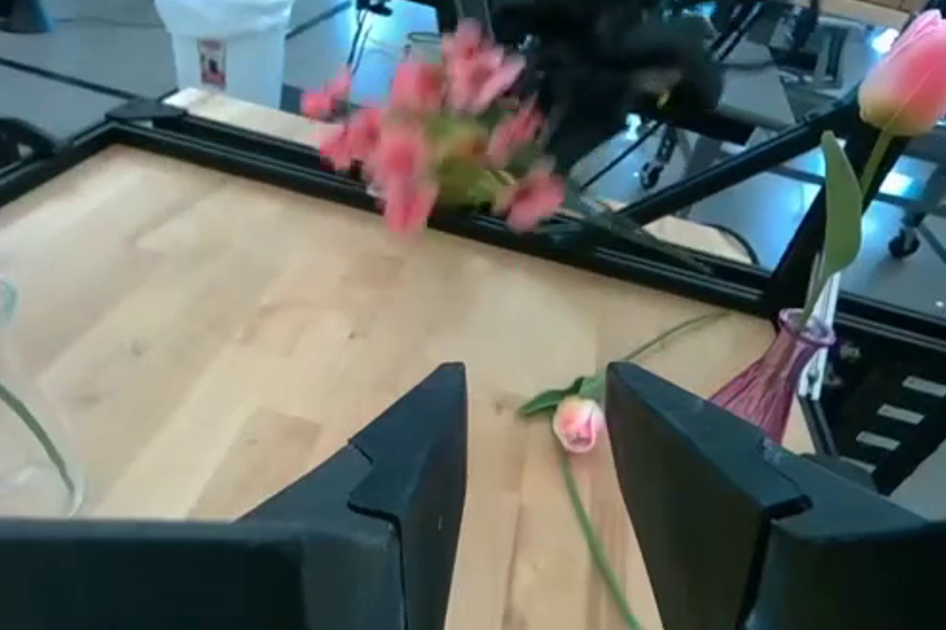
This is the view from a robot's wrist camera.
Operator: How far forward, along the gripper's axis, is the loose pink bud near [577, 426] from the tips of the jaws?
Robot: 0.303m.
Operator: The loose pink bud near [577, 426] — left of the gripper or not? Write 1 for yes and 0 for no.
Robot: 0
